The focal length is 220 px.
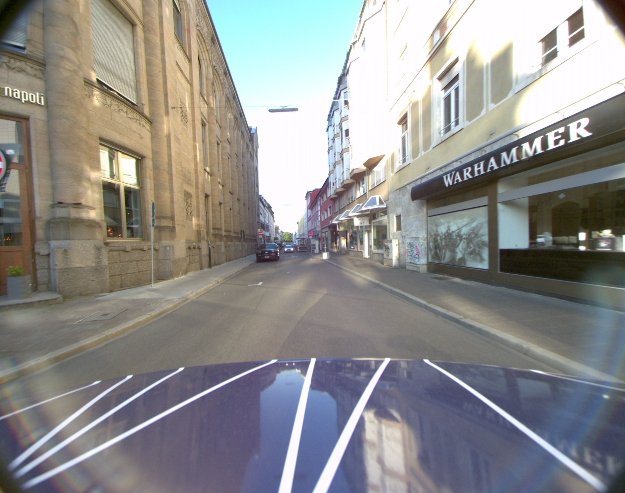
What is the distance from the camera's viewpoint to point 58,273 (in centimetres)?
629

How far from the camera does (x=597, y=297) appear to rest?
4.15 m

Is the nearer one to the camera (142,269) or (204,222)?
(142,269)

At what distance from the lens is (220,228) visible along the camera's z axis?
17.6 m

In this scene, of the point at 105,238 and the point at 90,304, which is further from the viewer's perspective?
the point at 105,238

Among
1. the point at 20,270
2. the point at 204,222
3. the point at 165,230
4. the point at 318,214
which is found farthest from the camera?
the point at 318,214

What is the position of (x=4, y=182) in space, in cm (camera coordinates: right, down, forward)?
(-3664, -791, 2601)

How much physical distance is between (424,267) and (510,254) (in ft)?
11.0

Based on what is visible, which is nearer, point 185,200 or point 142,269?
point 142,269

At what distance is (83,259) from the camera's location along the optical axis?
22.0 ft

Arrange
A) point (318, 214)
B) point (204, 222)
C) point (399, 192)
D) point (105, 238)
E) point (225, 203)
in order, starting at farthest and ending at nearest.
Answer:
point (318, 214) > point (225, 203) > point (204, 222) > point (399, 192) > point (105, 238)

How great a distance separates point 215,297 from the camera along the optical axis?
292 inches

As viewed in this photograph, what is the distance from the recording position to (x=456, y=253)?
7624mm

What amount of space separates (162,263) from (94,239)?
112 inches

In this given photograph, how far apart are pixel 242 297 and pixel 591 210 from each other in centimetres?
1328

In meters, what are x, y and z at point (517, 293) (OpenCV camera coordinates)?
(5.29, 1.14, 5.69)

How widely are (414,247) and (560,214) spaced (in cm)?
655

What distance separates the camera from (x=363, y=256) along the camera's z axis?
693 inches

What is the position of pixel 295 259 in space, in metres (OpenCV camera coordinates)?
(-1.96, 1.09, 23.05)

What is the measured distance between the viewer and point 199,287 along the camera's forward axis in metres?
8.81

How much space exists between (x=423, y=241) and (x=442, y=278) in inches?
65.5

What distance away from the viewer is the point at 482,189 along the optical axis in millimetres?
6836

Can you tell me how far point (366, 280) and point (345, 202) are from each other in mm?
14550
